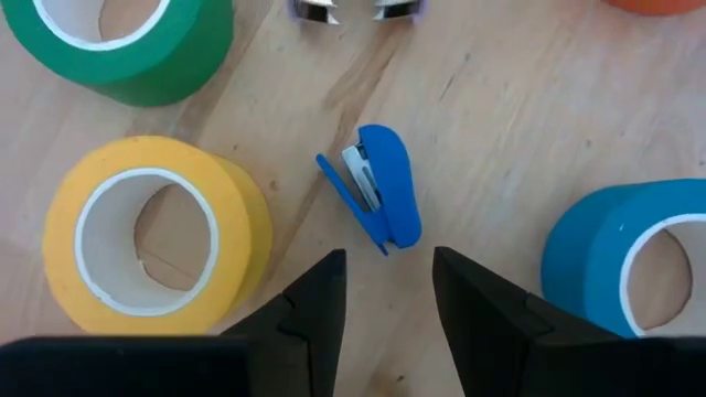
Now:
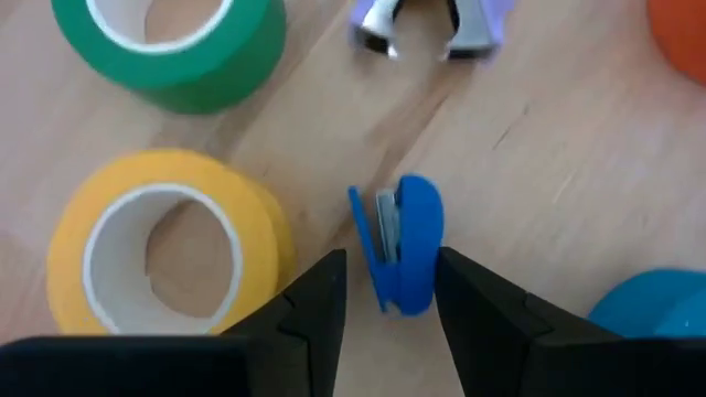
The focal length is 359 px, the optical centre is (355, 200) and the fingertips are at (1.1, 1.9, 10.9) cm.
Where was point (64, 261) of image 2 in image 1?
[58, 254]
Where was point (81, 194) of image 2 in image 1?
[62, 188]
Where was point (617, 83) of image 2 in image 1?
[550, 19]
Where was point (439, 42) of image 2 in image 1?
[378, 3]
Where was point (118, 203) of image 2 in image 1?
[98, 192]
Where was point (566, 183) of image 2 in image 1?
[513, 119]
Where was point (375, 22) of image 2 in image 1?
out of view
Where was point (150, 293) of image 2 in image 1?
[145, 275]
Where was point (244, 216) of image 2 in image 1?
[216, 192]
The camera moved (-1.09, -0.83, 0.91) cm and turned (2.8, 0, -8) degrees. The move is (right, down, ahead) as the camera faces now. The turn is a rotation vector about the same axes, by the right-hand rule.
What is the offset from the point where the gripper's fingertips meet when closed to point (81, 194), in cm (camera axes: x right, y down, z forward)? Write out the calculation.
Same point in image 1: (62, 188)
Lens distortion: small
With the camera's turn undone = (62, 188) rotated by (-2.8, 0, 8) degrees = (66, 165)
Shift in y = 165 - 194 = -29 px
Pixels from centre = 165 - 200 = -35 px
Depth = (focal length × move down - pixels from centre × move ahead) / shift = (359 × (-0.83) - (-35) × 0.91) / (-29) = (-297.97 - (-31.85)) / (-29) = -266.12 / (-29) = 9.2 cm
Right of the camera = (x - centre x) × depth / focal length = (81 - 355) × 9.2 / 359 = -7.0 cm
Down from the camera = (y - centre y) × depth / focal length = (194 - 200) × 9.2 / 359 = -0.2 cm
From the fingertips = (right, down, depth) - fingertips = (-7.0, -0.2, 9.2) - (1.1, 1.9, 10.9) = (-8.1, -2.1, -1.7) cm
Would the fingertips close on that exact spot? no
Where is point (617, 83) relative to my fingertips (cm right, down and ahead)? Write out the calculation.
Same point in image 1: (550, 19)
Lens distortion: small
With the camera's turn undone = (550, 19) rotated by (-2.8, 0, 8) degrees = (567, 68)
Shift in x = 567 - 617 = -50 px
Pixels from centre = 567 - 355 = 212 px
Depth = (focal length × move right - pixels from centre × move ahead) / shift = (359 × (-1.09) - 212 × 0.91) / (-50) = (-391.31 - 192.92) / (-50) = -584.23 / (-50) = 11.7 cm
Right of the camera ≈ 8.7 cm
Down from the camera ≈ -3.9 cm
From the fingertips = (right, down, depth) - fingertips = (8.7, -3.9, 11.7) - (1.1, 1.9, 10.9) = (7.6, -5.8, 0.8) cm
Would the fingertips close on that exact spot? no
